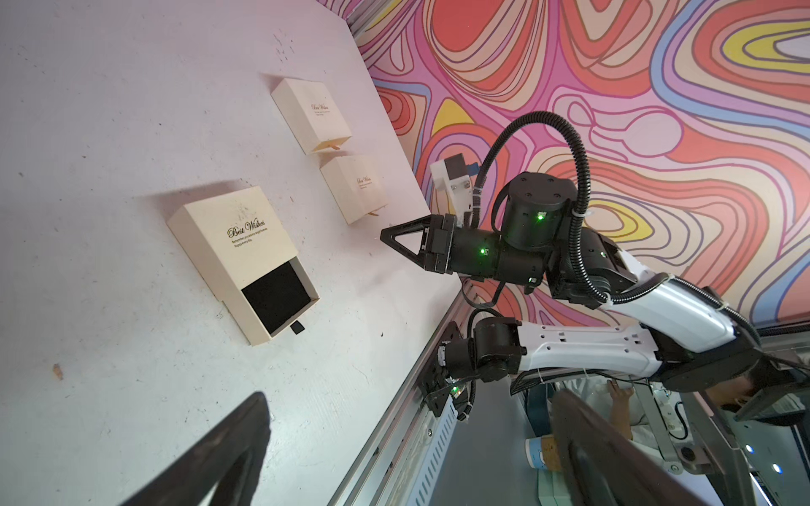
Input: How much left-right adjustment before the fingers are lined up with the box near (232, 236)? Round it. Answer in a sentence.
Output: The lateral shift required before the jaws line up with the box near (232, 236) is 6 inches to the left.
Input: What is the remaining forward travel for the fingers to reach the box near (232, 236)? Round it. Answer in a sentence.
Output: The along-axis distance from the fingertips to the box near (232, 236) works out to 7 inches.
